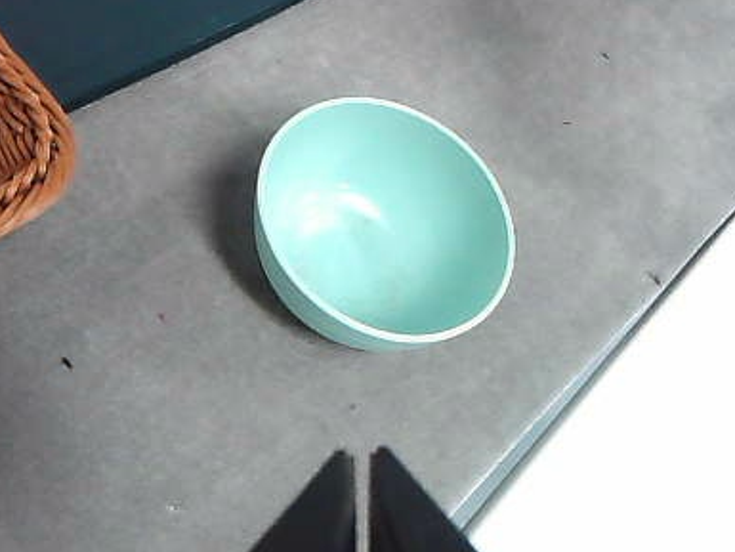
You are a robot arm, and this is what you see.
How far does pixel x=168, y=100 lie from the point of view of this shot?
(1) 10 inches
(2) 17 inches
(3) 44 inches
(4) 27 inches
2

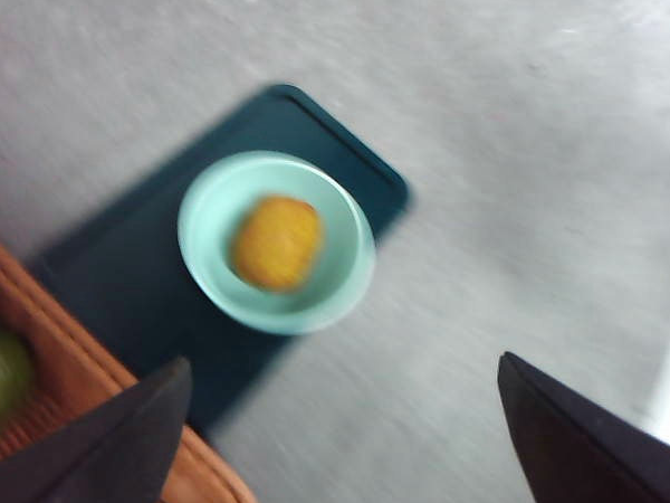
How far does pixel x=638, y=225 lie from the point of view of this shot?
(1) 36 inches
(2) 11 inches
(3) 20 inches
3

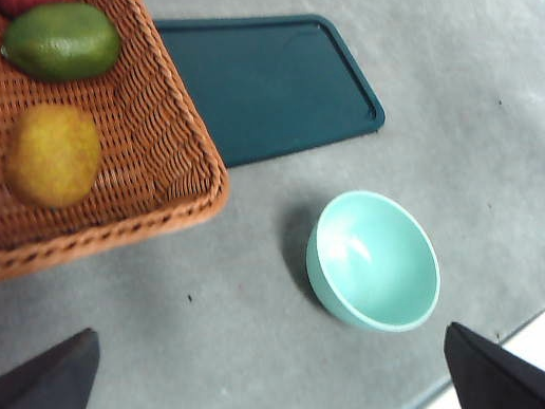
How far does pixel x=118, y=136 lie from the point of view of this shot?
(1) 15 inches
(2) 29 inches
1

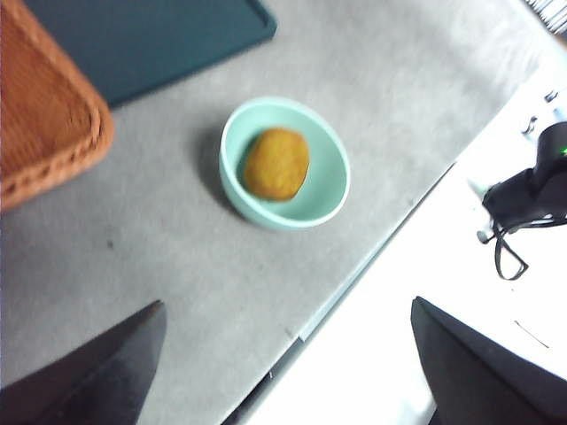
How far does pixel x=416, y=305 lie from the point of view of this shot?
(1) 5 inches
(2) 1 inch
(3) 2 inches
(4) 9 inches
1

